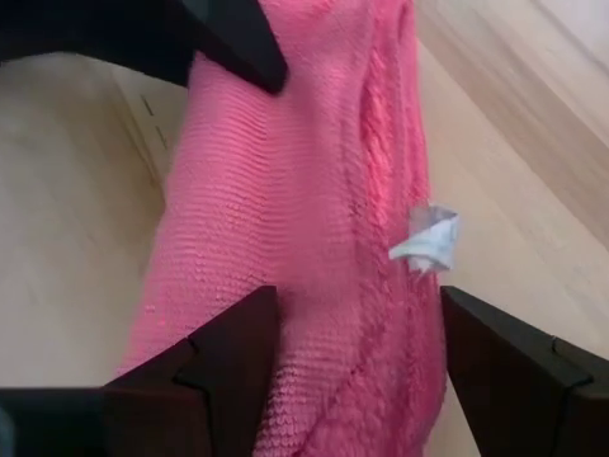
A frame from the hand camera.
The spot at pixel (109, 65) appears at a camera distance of 16 cm.
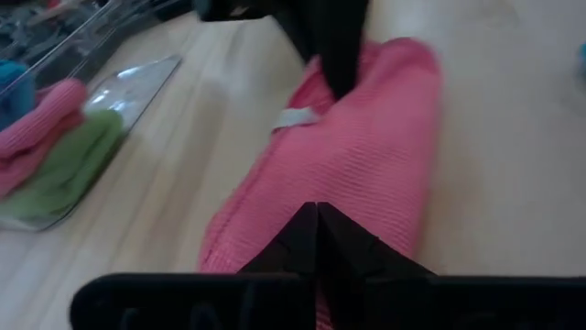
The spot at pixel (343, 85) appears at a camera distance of 16 cm.
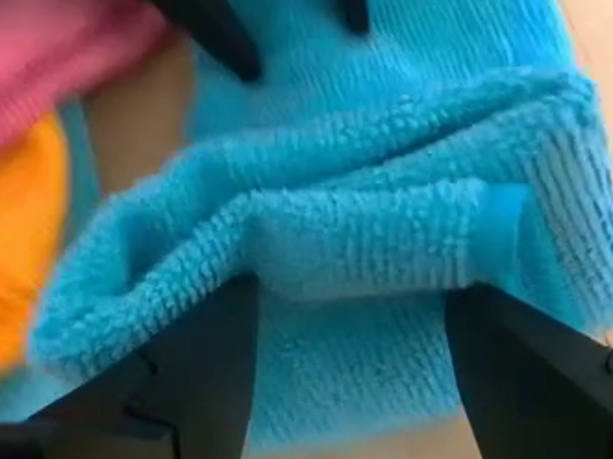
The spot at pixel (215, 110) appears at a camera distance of 16 cm.
